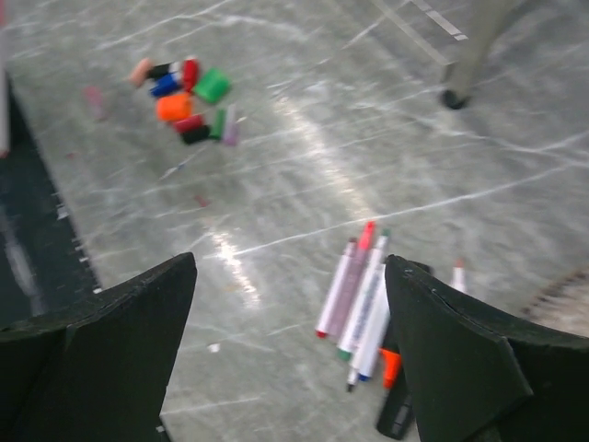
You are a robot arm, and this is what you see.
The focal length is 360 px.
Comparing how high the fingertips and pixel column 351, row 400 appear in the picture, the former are higher.
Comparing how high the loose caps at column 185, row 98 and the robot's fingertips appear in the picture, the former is higher.
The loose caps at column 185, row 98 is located 29cm from the end effector's fingertips.
